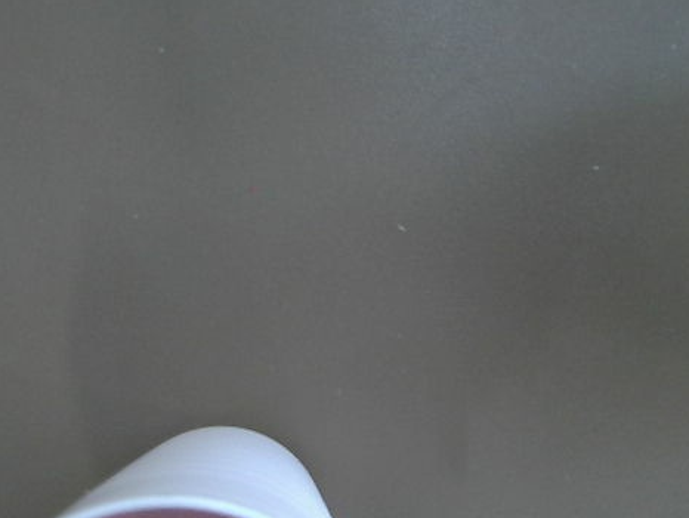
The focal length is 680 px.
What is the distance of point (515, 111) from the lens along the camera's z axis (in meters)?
0.200

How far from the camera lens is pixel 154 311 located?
201 mm

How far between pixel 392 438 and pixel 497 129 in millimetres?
95

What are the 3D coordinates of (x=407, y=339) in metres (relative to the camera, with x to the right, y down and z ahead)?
(0.018, 0.023, 0.199)

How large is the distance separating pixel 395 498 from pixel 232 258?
0.275ft

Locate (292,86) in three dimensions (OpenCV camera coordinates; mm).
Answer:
(-16, -51, 202)

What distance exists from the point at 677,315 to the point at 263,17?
0.150 metres

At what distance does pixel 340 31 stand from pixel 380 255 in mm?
67

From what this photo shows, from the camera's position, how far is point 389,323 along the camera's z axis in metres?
0.199

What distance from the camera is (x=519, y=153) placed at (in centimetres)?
20.0

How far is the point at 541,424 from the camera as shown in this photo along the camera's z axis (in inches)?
7.75

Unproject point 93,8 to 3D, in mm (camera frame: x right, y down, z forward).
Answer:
(-75, -75, 204)

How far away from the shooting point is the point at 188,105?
203 millimetres

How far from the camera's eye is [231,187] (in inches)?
7.93

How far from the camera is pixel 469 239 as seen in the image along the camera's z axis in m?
0.199

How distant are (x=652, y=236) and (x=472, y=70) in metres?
0.071

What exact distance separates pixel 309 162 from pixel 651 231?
10.2 centimetres

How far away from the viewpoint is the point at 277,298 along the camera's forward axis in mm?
200
